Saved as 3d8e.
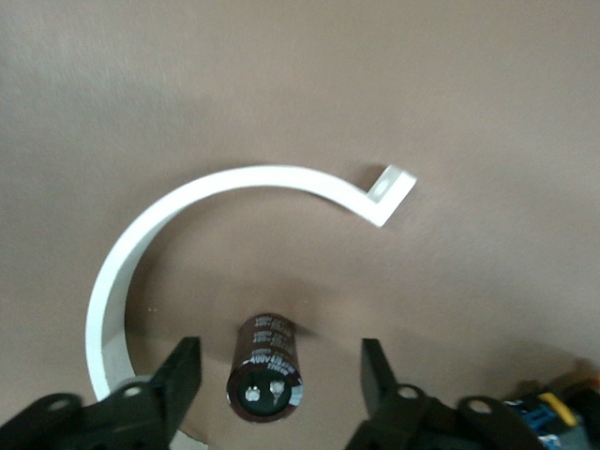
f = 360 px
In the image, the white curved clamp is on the left.
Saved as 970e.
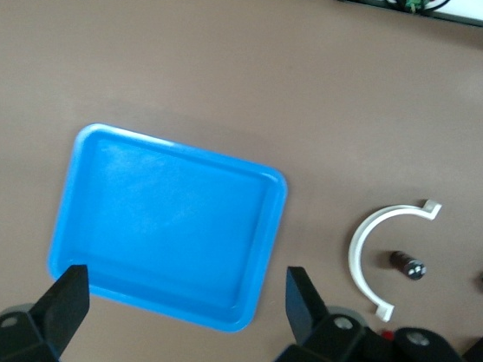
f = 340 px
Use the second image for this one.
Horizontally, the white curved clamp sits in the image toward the right.
